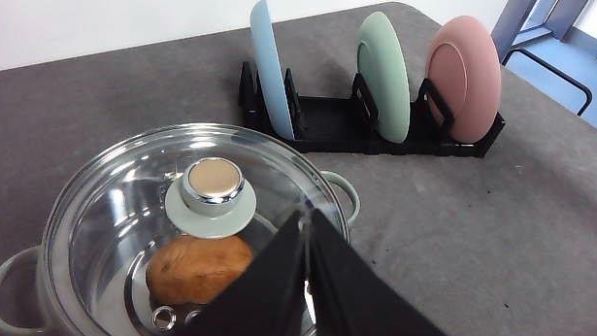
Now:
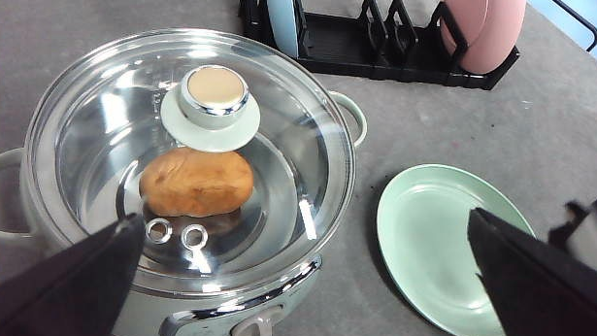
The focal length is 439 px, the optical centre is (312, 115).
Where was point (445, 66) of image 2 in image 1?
[436, 137]
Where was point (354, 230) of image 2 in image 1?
hidden
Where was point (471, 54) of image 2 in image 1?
[458, 125]
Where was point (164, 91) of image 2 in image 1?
[169, 182]
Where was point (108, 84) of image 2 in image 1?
[117, 180]
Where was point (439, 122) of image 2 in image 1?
[435, 192]
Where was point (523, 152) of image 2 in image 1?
[521, 217]
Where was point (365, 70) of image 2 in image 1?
[359, 146]
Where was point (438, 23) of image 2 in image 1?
[425, 97]
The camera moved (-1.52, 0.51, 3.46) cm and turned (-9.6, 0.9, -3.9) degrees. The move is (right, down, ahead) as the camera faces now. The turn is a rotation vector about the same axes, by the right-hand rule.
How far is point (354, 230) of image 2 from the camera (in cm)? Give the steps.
In image 1: hidden, so can't triangulate
Depth by eye ≈ 48.9 cm
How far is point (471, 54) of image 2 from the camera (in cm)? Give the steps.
In image 1: (458, 125)
Lens distortion: small
Corrected for the turn = (458, 125) rotated by (9.6, -0.9, 3.9) degrees = (453, 61)
Disparity in x = 453 - 471 = -18 px
Pixels from centre = 453 - 312 = 141 px
Depth = (focal length * move right - pixels from centre * move ahead) / disparity = (439 * (-1.52) - 141 * 3.46) / (-18) = (-667.28 - 487.86) / (-18) = -1155.14 / (-18) = 64.2 cm
